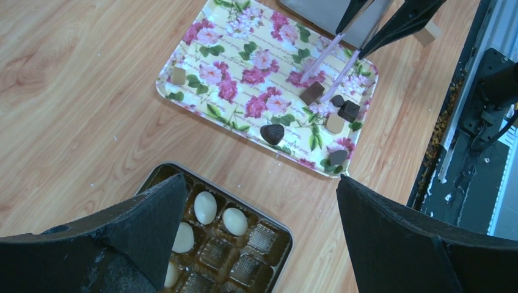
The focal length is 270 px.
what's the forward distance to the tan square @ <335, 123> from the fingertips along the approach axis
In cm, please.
About 20.3 centimeters, forward only.
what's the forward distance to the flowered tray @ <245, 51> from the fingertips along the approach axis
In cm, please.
About 29.2 centimeters, forward only.
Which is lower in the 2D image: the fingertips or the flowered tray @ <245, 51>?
In the 2D image, the fingertips appear lower than the flowered tray @ <245, 51>.
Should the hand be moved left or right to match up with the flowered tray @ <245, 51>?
That's left.
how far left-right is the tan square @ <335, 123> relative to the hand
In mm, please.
110 millimeters to the right to line up with the tan square @ <335, 123>.
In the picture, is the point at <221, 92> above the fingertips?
Yes.
